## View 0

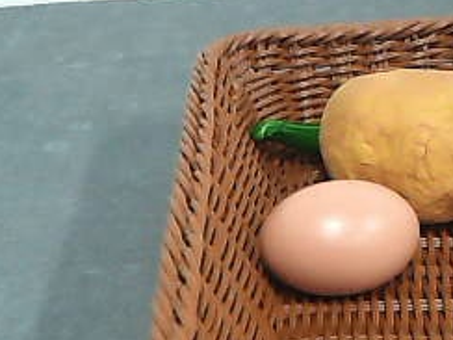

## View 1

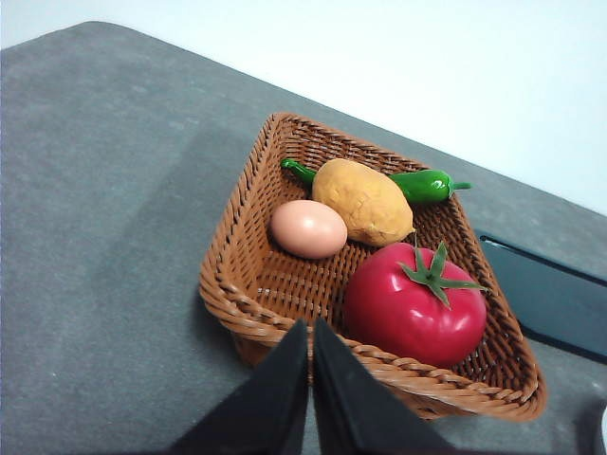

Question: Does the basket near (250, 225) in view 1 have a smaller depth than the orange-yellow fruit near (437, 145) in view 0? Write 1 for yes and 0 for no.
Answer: 1

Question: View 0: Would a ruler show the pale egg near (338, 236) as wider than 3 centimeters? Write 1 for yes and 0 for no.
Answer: 1

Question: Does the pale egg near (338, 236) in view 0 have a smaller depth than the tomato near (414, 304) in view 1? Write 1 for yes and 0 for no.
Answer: 0

